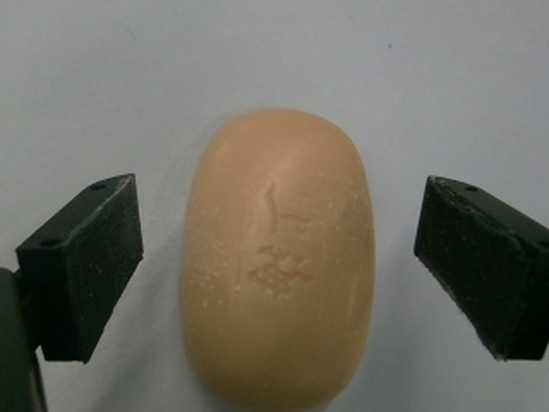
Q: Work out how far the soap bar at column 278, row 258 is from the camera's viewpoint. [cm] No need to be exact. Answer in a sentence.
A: The depth of the soap bar at column 278, row 258 is 10 cm.
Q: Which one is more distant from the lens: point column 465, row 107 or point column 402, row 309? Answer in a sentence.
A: Of point column 465, row 107 and point column 402, row 309, the one with the larger depth is point column 465, row 107.
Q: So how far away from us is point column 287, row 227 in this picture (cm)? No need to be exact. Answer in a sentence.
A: The range from the camera to point column 287, row 227 is 11 cm.
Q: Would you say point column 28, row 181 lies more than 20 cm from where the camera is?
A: No.
